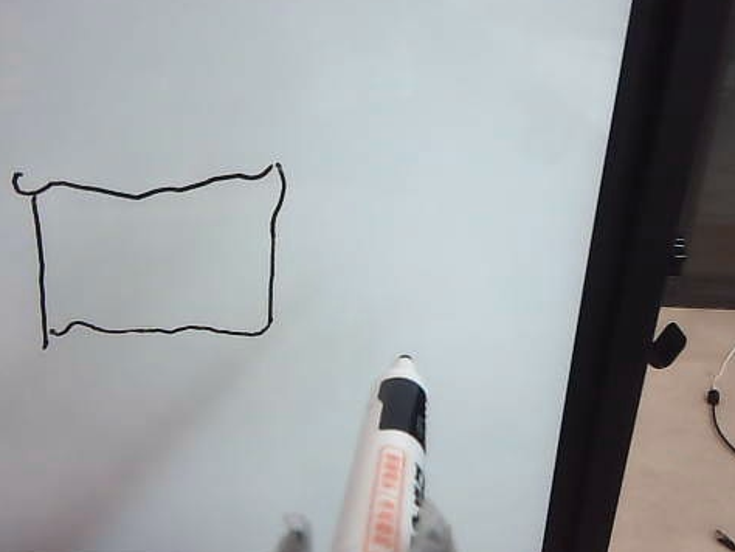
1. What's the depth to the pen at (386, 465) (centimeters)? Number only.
11.6
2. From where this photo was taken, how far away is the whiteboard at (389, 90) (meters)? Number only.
0.316
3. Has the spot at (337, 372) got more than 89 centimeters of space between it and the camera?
no
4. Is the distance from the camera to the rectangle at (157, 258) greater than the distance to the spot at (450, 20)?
yes
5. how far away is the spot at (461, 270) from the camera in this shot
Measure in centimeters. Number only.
35.4
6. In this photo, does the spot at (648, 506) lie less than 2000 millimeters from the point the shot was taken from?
yes
